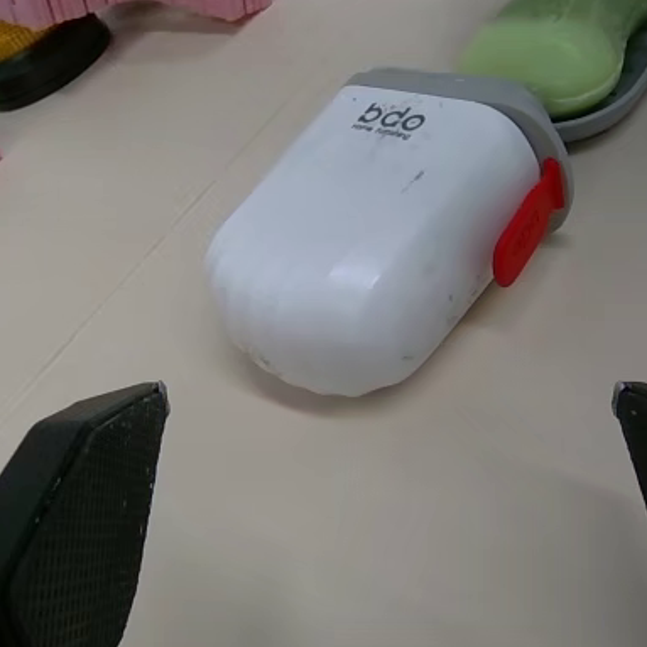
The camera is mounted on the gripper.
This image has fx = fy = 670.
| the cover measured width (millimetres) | 90 |
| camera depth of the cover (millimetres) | 146 |
